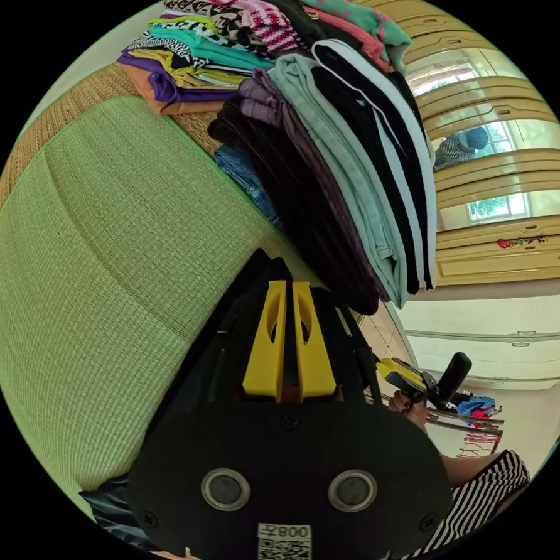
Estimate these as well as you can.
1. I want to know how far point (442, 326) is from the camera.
Roughly 1243 millimeters
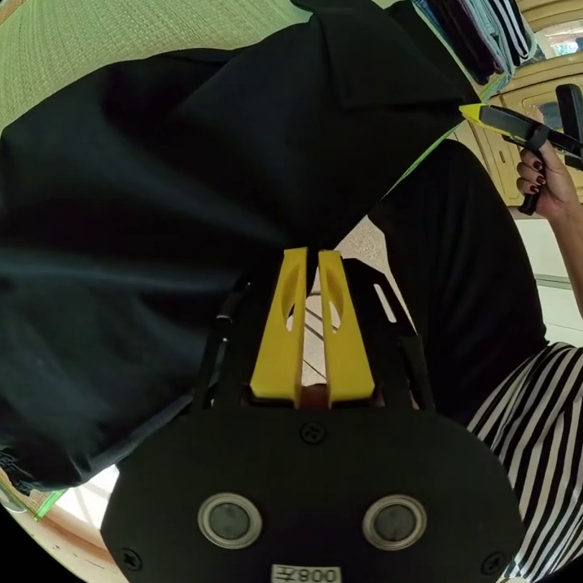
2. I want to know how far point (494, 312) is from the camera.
Roughly 248 millimeters
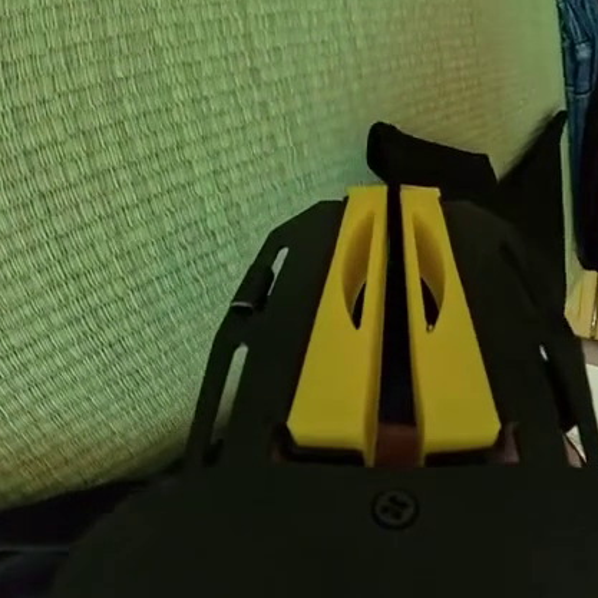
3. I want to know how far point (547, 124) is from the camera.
Roughly 354 millimeters
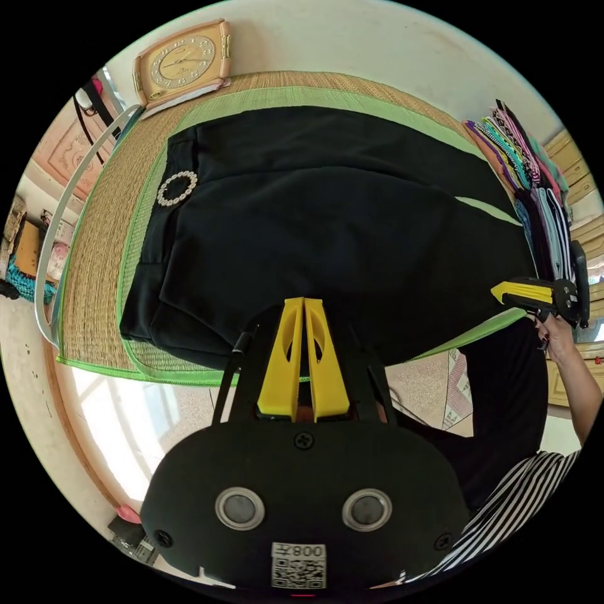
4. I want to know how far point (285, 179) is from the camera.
Roughly 202 millimeters
